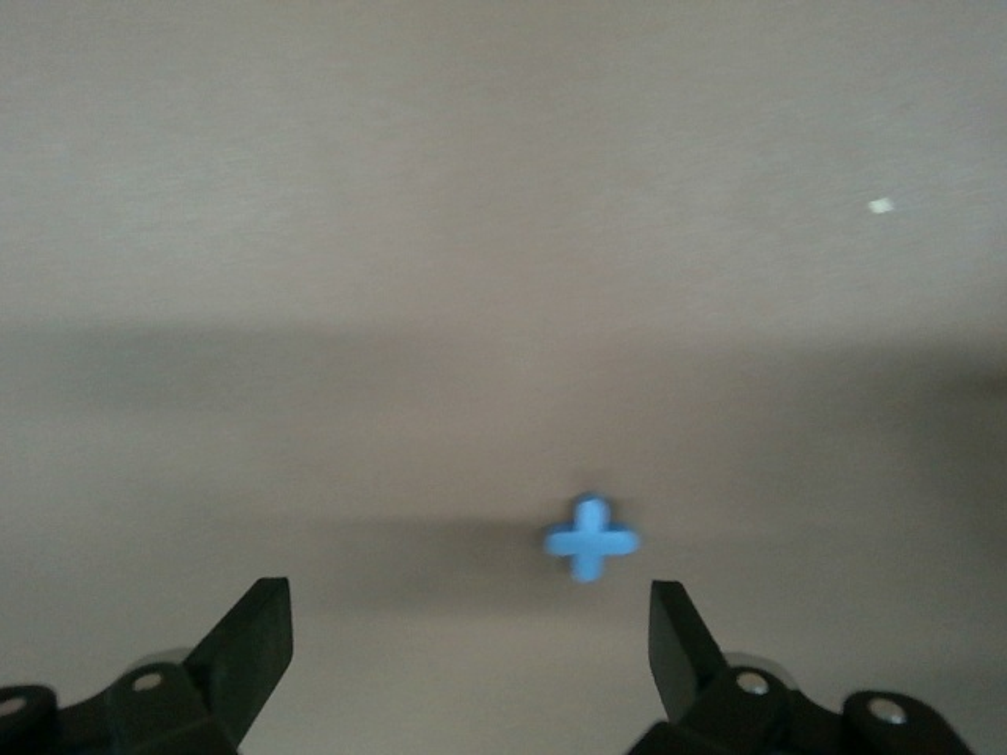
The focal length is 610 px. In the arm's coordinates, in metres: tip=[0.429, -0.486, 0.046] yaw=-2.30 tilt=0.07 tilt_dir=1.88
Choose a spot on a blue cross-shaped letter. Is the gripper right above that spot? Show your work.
Blue cross-shaped letter: pixel (589, 538)
Going straight down, the gripper lands at: (485, 535)
Error right in the image ~ 0.036 m
Error up in the image ~ 0.002 m
Image right, in the arm's axes = (cos(yaw), sin(yaw)) = (cos(-2.30), sin(-2.30)) = (-0.666, -0.746)
Image up, in the arm's axes = (-sin(yaw), cos(yaw)) = (0.746, -0.666)
Move = error right * image right + error up * image up = 0.036 * (-0.666, -0.746) + 0.002 * (0.746, -0.666) = (-0.022, -0.028) m
Target = tip + move = (0.429, -0.486) + (-0.022, -0.028) = (0.407, -0.514) m
Length of the move = sqrt((-0.022)**2 + (-0.028)**2) = 0.036 m
Lined up (within 0.02 m)? 0.036 >= 0.02, so no
